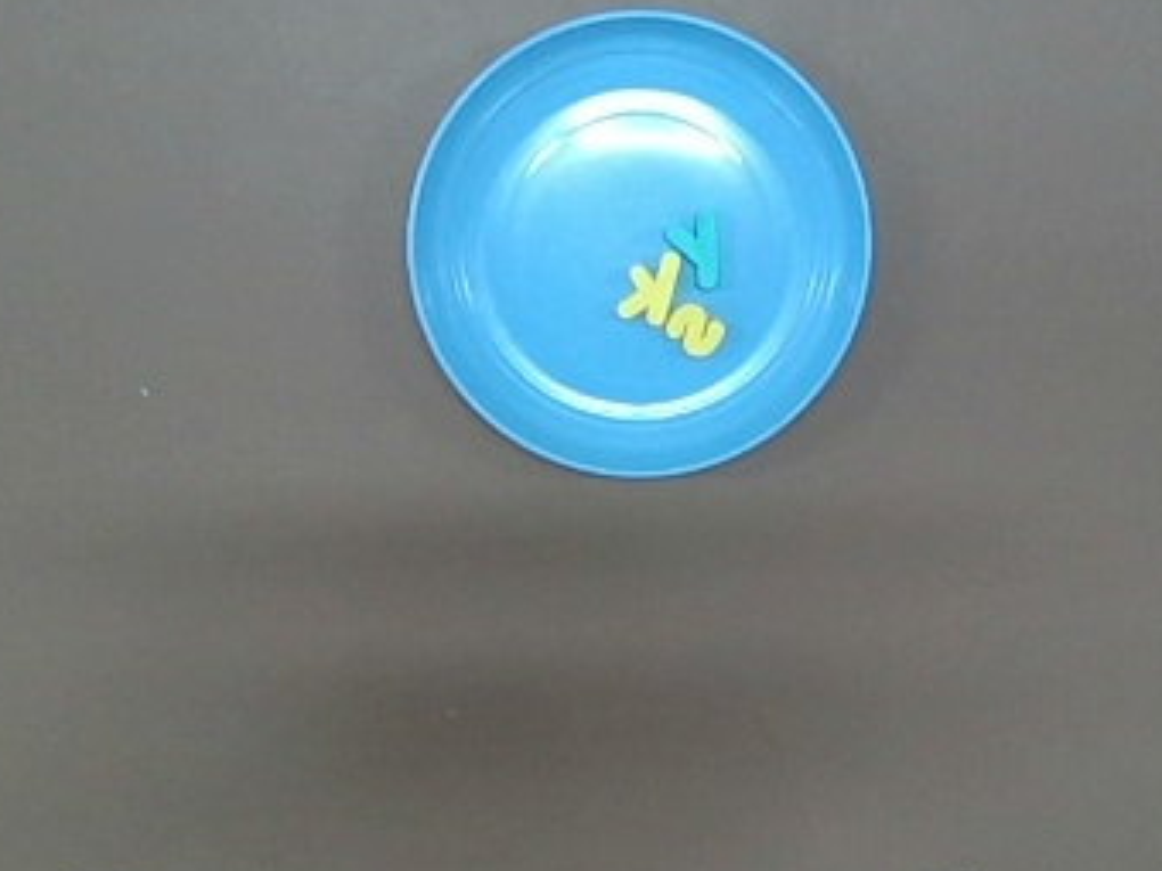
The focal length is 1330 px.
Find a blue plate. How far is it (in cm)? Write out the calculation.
Location: (640, 223)
Opposite edges: (475, 407), (804, 78)
Size in pixels = sqrt((804 - 475)**2 + (407 - 78)**2) = 465 px
Physical size ~ 19.8 cm
Depth = focal length * physical size / size in pixels = 1330 * 19.8 / 465 = 56.6 cm
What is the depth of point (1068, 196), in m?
0.59
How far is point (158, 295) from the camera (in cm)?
58.7
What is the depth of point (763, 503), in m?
0.61
